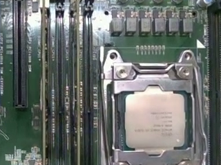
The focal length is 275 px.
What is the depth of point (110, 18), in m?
0.20
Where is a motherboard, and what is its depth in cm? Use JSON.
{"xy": [23, 152], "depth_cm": 19.8}
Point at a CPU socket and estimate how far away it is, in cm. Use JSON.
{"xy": [153, 121], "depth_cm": 19.5}
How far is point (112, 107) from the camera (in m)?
0.20
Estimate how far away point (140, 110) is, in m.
0.20
